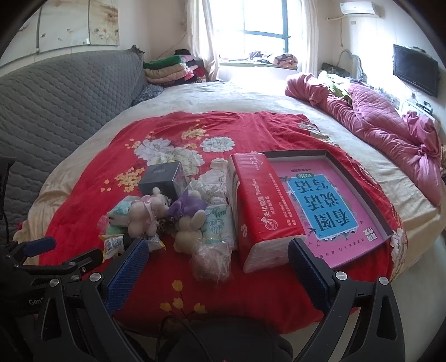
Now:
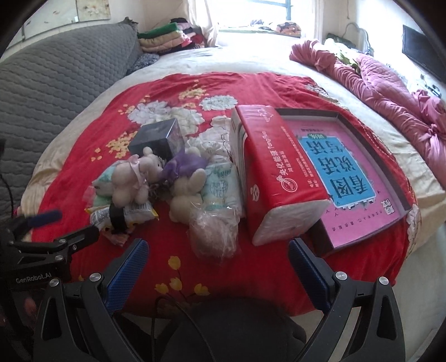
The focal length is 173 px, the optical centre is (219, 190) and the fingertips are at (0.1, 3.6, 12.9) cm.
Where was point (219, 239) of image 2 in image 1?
[215, 266]
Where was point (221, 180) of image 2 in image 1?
[218, 219]
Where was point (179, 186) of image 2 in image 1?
[183, 223]
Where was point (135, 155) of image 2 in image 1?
[147, 195]
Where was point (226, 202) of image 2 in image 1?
[222, 237]
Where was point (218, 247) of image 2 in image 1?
[214, 273]
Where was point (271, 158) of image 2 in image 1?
[258, 202]
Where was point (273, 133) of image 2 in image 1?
[261, 181]
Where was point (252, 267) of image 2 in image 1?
[243, 290]
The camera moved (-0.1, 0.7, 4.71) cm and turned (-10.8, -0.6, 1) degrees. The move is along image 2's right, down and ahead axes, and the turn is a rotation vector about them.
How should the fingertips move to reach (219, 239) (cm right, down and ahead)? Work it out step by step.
Match in image 1: (215, 266)
Lens distortion: small
Without the rotation = (215, 266) rotated by (10.8, 0.6, -1) degrees = (218, 230)
Disparity in y = 230 - 239 = -9 px, too small to triangulate
Depth ~ 16.0 cm
Right of the camera ~ 0.0 cm
Down from the camera ~ 4.7 cm
From the fingertips = (right, down, depth) - fingertips = (0.0, 4.7, 16.0) - (0.1, 3.6, 12.9) = (-0.1, 1.1, 3.1) cm
If I closed now, would that point be between the fingertips? no
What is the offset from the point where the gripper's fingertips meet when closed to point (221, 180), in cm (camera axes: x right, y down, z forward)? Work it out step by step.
Match in image 1: (218, 219)
Lens distortion: small
Without the rotation = (218, 219) rotated by (10.8, 0.6, -1) degrees = (220, 186)
Disparity in y = 186 - 180 = 6 px, too small to triangulate
Depth ~ 21.8 cm
Right of the camera = (x - centre x) * depth / focal length = (221 - 219) * 21.8 / 173 = 0.3 cm
Down from the camera = (y - centre y) * depth / focal length = (180 - 190) * 21.8 / 173 = -1.3 cm
From the fingertips = (right, down, depth) - fingertips = (0.3, -1.3, 21.8) - (0.1, 3.6, 12.9) = (0.2, -4.9, 8.9) cm
If I closed now, would that point be between the fingertips? no
